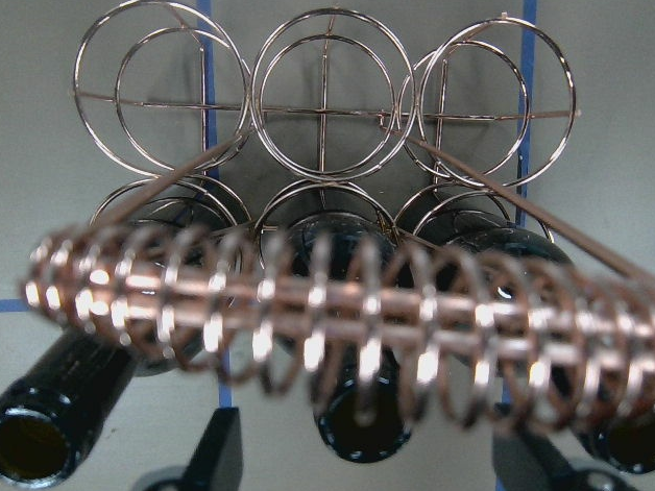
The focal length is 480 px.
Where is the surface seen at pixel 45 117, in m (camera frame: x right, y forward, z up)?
(-0.204, 0.349, 0.093)

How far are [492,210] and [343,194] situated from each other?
0.115 m

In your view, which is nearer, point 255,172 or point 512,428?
point 512,428

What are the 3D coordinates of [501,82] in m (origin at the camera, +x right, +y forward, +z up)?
(0.130, 0.358, 0.122)

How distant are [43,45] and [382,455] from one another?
359mm

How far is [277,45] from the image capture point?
0.344 m

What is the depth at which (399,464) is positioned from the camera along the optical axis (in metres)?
0.418

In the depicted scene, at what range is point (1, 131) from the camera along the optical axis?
35.0 cm

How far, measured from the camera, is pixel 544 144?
36.9 cm

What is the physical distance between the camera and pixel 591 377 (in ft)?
0.201

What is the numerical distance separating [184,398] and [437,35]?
345 mm

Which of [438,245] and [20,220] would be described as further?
[20,220]

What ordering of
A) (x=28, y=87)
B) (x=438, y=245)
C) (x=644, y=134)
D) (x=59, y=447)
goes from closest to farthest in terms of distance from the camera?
(x=59, y=447)
(x=438, y=245)
(x=28, y=87)
(x=644, y=134)

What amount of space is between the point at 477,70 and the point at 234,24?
180 millimetres

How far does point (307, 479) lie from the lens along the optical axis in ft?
1.366

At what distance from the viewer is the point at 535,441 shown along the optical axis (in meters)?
0.123

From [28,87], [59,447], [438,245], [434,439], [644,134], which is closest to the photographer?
[59,447]

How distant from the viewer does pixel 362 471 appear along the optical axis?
0.418m

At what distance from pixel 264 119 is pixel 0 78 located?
0.620ft

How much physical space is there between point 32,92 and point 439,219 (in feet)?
0.983

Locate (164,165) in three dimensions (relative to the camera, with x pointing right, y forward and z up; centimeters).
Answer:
(-11.6, 34.4, 5.7)

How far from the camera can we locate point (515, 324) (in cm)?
6.0

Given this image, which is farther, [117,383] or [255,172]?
[255,172]
